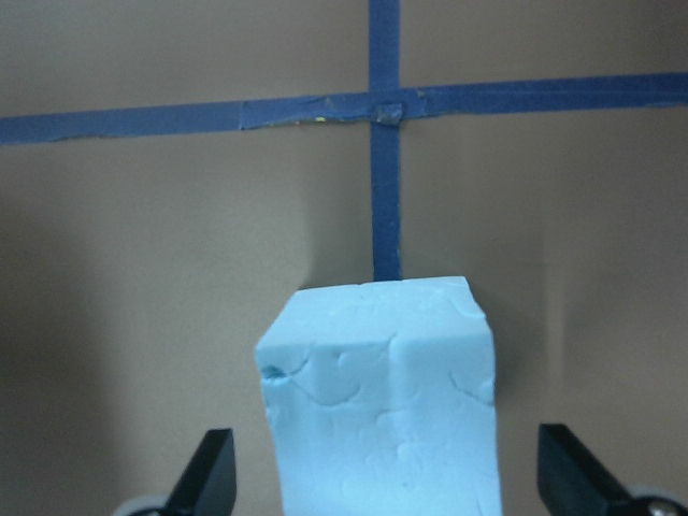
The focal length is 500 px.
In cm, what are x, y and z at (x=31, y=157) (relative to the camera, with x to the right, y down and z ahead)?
(-11.7, -3.8, 18.6)

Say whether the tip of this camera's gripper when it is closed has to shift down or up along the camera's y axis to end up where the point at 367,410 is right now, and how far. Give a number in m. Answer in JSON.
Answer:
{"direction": "up", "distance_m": 0.020}

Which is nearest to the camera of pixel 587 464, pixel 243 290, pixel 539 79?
pixel 587 464

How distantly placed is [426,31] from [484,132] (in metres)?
0.04

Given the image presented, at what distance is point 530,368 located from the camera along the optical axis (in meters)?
0.18

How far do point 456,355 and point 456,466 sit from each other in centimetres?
2.9

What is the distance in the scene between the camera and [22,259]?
19.4cm

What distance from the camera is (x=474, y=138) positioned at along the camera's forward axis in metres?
0.17

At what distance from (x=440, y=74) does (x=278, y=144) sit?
5.9 cm

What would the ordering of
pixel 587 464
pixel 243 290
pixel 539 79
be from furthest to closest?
pixel 243 290 > pixel 539 79 > pixel 587 464

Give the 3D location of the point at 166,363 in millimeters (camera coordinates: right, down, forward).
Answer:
(-71, 41, 196)

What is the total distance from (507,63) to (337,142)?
0.06 metres

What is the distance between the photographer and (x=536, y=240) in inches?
6.67

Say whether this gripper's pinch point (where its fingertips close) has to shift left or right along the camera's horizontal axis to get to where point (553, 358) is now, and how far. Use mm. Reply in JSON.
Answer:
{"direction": "right", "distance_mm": 61}

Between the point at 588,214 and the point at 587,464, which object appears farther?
the point at 588,214

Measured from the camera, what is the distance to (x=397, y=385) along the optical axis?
12.3cm

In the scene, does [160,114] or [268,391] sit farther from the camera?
[160,114]

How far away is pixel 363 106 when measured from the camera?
16.8cm

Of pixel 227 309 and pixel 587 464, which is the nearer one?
pixel 587 464

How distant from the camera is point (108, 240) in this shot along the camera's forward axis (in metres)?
0.19

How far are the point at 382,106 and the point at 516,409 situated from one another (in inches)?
4.63

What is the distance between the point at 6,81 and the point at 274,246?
115 millimetres

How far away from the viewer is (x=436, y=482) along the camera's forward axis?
12.6 centimetres

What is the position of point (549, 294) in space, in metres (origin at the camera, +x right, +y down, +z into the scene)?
(0.070, 0.012, 0.173)

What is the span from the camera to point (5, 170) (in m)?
0.19

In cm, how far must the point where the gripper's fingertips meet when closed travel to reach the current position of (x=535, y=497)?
7.4

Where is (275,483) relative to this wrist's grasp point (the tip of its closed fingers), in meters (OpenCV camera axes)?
(-0.040, 0.033, 0.041)
